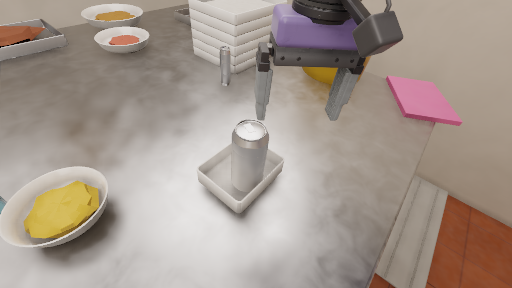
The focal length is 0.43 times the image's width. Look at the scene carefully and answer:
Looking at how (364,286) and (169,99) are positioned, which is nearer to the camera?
(364,286)

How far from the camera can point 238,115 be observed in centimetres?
70.9

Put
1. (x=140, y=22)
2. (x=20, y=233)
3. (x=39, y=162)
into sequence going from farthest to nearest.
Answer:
1. (x=140, y=22)
2. (x=39, y=162)
3. (x=20, y=233)

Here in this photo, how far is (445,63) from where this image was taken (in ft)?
4.350

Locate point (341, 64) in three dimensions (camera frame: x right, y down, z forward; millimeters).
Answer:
(96, -89, 259)

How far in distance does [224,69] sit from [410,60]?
1.268 m

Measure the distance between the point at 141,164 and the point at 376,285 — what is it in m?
1.332

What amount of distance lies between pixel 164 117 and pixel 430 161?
1.814m

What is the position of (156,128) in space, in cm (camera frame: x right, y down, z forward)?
(-27.4, -4.3, 63.9)

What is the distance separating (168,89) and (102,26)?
0.571 meters

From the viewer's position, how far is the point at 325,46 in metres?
0.242

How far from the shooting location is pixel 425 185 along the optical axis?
1.716m

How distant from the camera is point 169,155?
574 millimetres

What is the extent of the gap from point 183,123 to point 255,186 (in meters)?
0.306

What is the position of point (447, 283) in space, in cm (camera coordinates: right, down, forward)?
(104.1, 75.9, 126.2)

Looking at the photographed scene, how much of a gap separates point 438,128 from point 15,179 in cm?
199.7

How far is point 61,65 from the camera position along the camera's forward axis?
0.832 m

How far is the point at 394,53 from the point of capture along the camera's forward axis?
4.792 ft

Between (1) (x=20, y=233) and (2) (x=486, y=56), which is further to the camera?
(2) (x=486, y=56)

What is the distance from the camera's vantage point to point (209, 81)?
2.739ft

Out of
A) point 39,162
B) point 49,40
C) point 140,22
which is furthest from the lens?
point 140,22

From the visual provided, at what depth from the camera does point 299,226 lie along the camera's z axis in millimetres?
469

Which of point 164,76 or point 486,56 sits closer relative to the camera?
point 164,76
